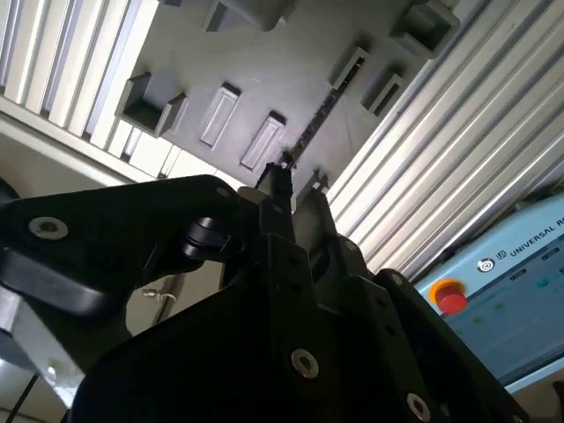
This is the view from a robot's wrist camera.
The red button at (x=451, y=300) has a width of 1.1 inches.
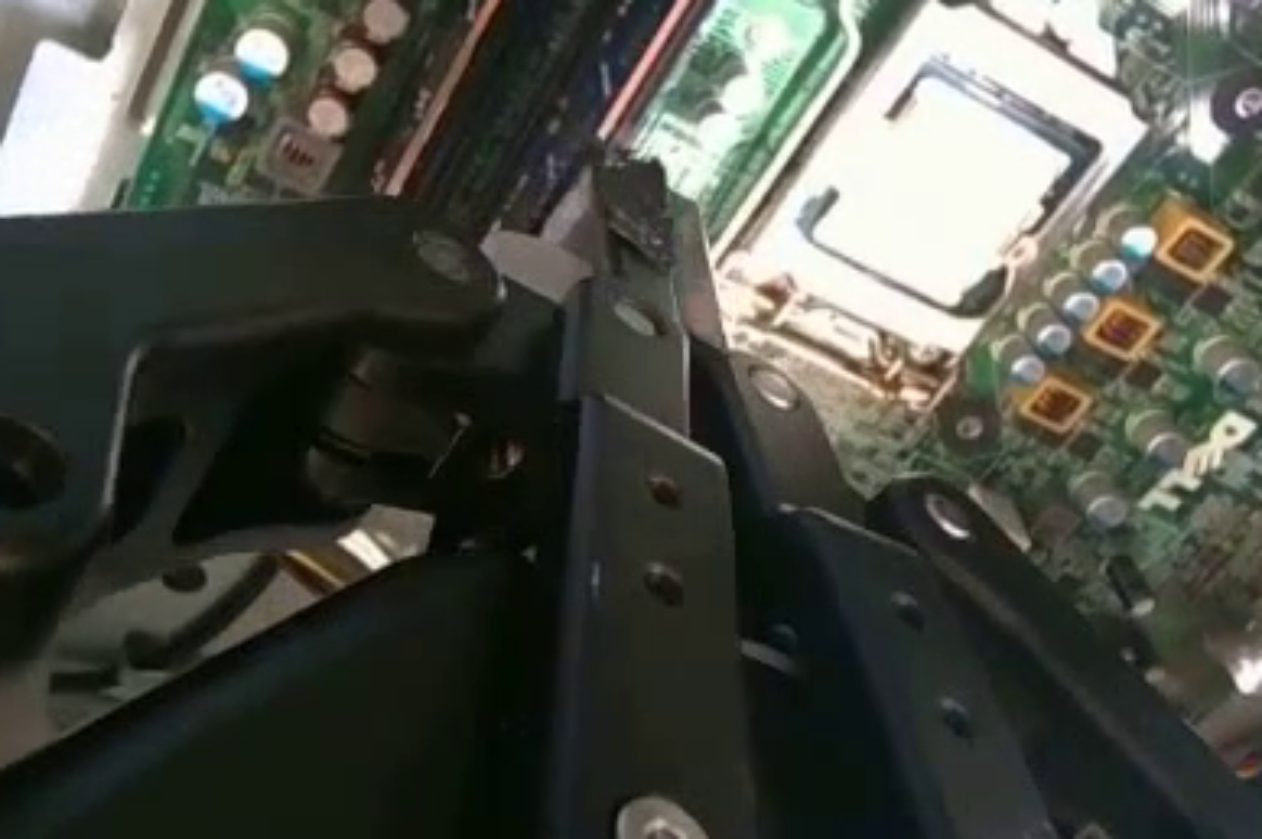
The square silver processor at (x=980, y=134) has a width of 2.2 inches.
